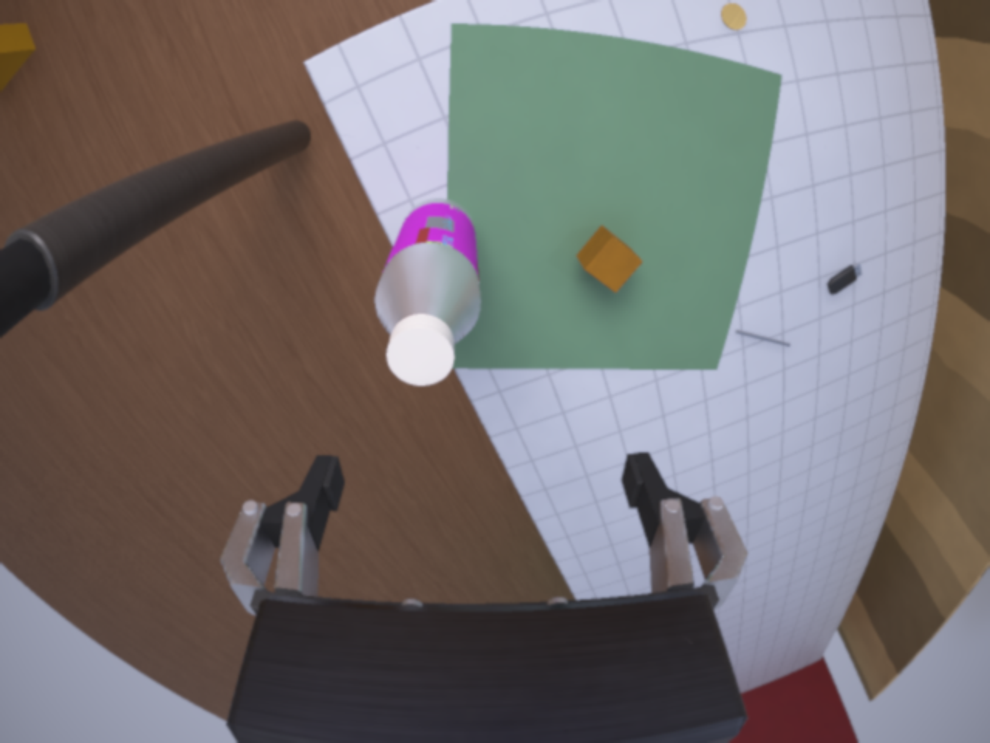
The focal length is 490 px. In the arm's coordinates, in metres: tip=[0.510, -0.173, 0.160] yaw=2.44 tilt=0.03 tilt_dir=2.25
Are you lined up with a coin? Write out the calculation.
Coin: at (733, 16)
Spot straight below the gripper: (474, 314)
Gap right in the image ≈ 0.202 m
Gap up in the image ≈ 0.197 m
Image right, in the arm's axes = (cos(yaw), sin(yaw)) = (cos(2.44), sin(2.44)) = (-0.764, 0.645)
Image up, in the arm's axes = (-sin(yaw), cos(yaw)) = (-0.645, -0.764)
Move = gap right * image right + gap up * image up = 0.202 * (-0.764, 0.645) + 0.197 * (-0.645, -0.764) = (-0.281, -0.020) m
New position = tip + move = (0.510, -0.173) + (-0.281, -0.020) = (0.229, -0.193) m
Length of the move = sqrt((-0.281)^2 + (-0.020)^2) = 0.282 m
Lined up (within 0.02 m)? 0.282 >= 0.02, so no
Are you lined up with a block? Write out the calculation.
Block: at (608, 259)
Spot straight below the gripper: (474, 314)
Gap right in the image ≈ 0.103 m
Gap up in the image ≈ -0.006 m, after correcting for the viewing angle (in raw pixels, the point is above the landing spot)
Image right, in the arm's axes = (cos(yaw), sin(yaw)) = (cos(2.44), sin(2.44)) = (-0.764, 0.645)
Image up, in the arm's axes = (-sin(yaw), cos(yaw)) = (-0.645, -0.764)
Move = gap right * image right + gap up * image up = 0.103 * (-0.764, 0.645) + (-0.006) * (-0.645, -0.764) = (-0.075, 0.071) m
New position = tip + move = (0.510, -0.173) + (-0.075, 0.071) = (0.435, -0.102) m
Length of the move = sqrt((-0.075)^2 + 0.071^2) = 0.103 m
Lined up (within 0.02 m)? 0.103 >= 0.02, so no
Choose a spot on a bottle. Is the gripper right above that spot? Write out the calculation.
Bottle: at (429, 290)
Spot straight below the gripper: (474, 314)
Gap right in the image ≈ -0.022 m
Gap up in the image ≈ 0.022 m
Image right, in the arm's axes = (cos(yaw), sin(yaw)) = (cos(2.44), sin(2.44)) = (-0.764, 0.645)
Image up, in the arm's axes = (-sin(yaw), cos(yaw)) = (-0.645, -0.764)
Move = gap right * image right + gap up * image up = -0.022 * (-0.764, 0.645) + 0.022 * (-0.645, -0.764) = (0.003, -0.031) m
New position = tip + move = (0.510, -0.173) + (0.003, -0.031) = (0.513, -0.204) m
Length of the move = sqrt(0.003^2 + (-0.031)^2) = 0.031 m
Lined up (within 0.02 m)? 0.031 >= 0.02, so no
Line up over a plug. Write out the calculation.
Plug: at (843, 279)
Spot straight below the gripper: (474, 314)
Gap right in the image ≈ 0.369 m
Gap up in the image ≈ -0.021 m, after correcting for the viewing angle (in raw pixels, the point is above the landing spot)
Image right, in the arm's axes = (cos(yaw), sin(yaw)) = (cos(2.44), sin(2.44)) = (-0.764, 0.645)
Image up, in the arm's axes = (-sin(yaw), cos(yaw)) = (-0.645, -0.764)
Move = gap right * image right + gap up * image up = 0.369 * (-0.764, 0.645) + (-0.021) * (-0.645, -0.764) = (-0.268, 0.254) m
New position = tip + move = (0.510, -0.173) + (-0.268, 0.254) = (0.242, 0.081) m
Length of the move = sqrt((-0.268)^2 + 0.254^2) = 0.369 m
Lined up to begin with (within 0.02 m)? 0.369 >= 0.02, so no
